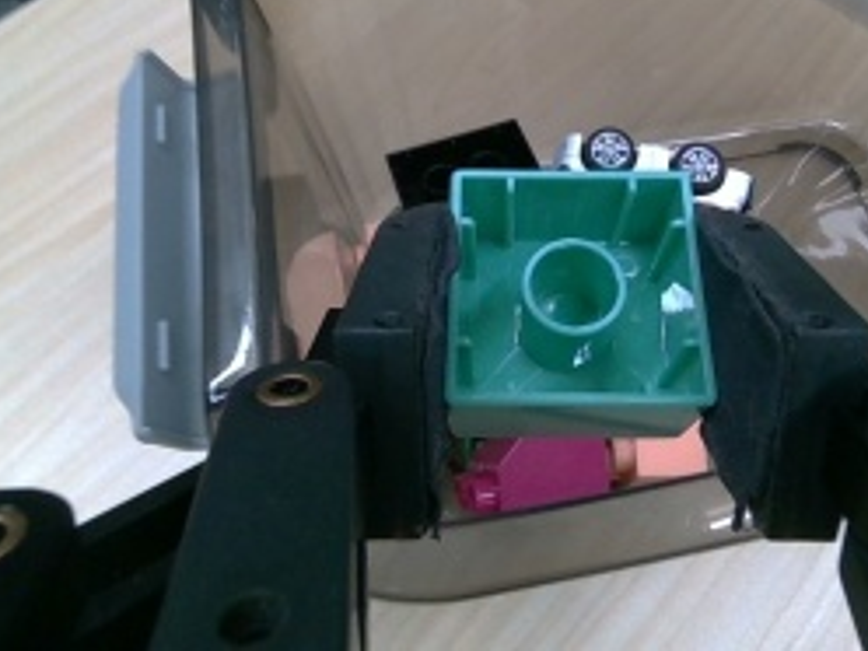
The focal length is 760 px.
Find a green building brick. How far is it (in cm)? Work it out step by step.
Location: (572, 299)
Edges: (575, 174), (580, 433)
Apparent size = √((580 - 575)² + (433 - 174)²) = 259 px
True size ≈ 3.3 cm
Depth = focal length × true size / apparent size = 760 × 3.3 / 259 = 9.7 cm
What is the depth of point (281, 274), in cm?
14.2
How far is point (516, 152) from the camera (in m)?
0.261
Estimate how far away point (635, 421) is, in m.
0.092
